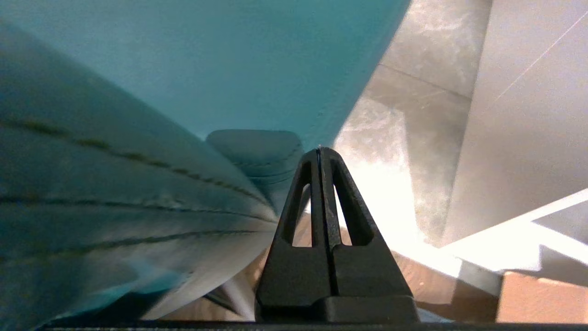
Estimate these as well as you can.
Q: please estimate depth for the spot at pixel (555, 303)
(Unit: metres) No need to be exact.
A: About 0.52 metres.
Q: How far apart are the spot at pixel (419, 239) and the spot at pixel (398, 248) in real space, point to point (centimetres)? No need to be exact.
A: About 6 centimetres.
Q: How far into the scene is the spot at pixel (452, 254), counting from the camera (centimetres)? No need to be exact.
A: About 72 centimetres.
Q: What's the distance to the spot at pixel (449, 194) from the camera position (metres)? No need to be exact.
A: About 0.80 metres.
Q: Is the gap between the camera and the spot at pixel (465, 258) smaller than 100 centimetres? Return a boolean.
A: True
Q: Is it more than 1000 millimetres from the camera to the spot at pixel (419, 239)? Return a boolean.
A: False
